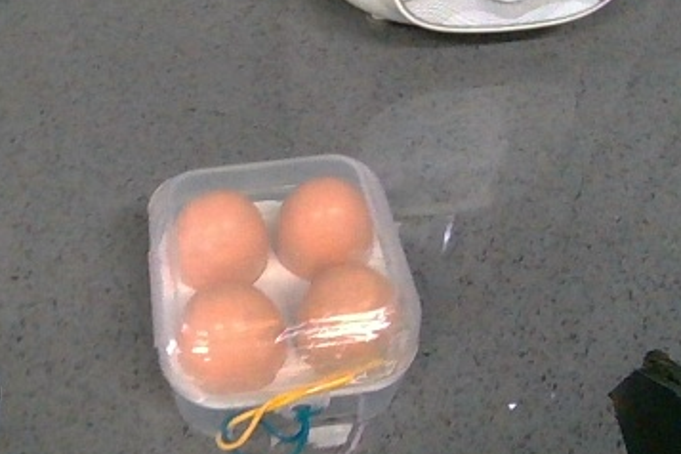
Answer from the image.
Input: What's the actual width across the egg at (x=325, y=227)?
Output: About 38 mm
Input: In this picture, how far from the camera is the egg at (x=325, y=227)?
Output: About 305 mm
